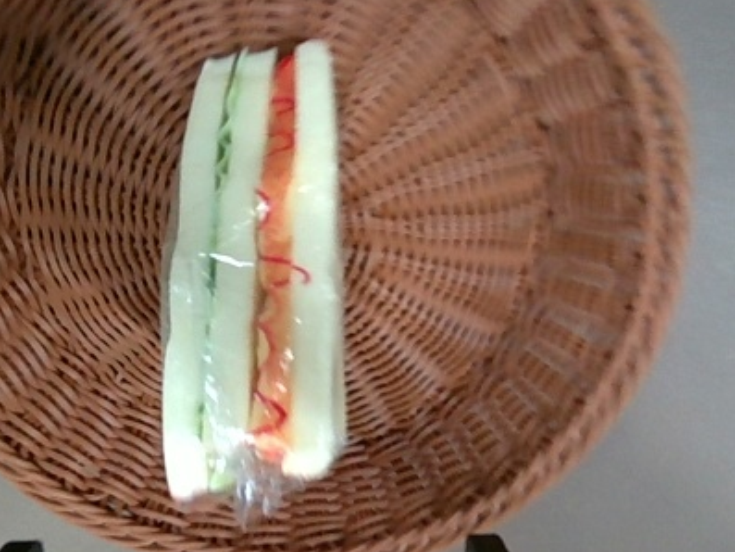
Relative to the camera, the spot at (734, 408) sits at a depth of 13.5 inches.
The camera sees the sandwich at (254, 282) at a depth of 8.5 inches.
Along the camera's viewing axis, the spot at (652, 271) is 9.9 inches out.
The spot at (430, 258) is at a depth of 11.4 inches.
